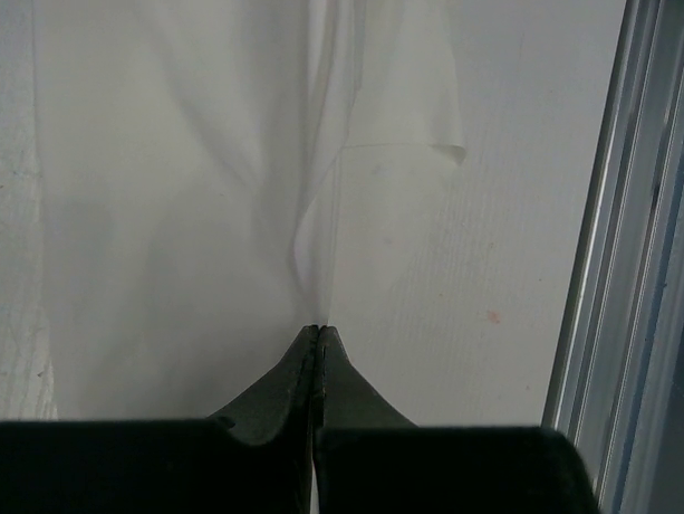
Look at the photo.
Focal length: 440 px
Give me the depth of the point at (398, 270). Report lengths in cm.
19.5 centimetres
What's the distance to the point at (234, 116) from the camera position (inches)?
6.5 inches
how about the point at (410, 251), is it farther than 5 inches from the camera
yes
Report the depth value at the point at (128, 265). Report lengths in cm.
15.4 centimetres
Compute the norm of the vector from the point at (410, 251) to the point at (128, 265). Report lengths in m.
0.115 metres
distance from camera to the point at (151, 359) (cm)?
15.9 centimetres
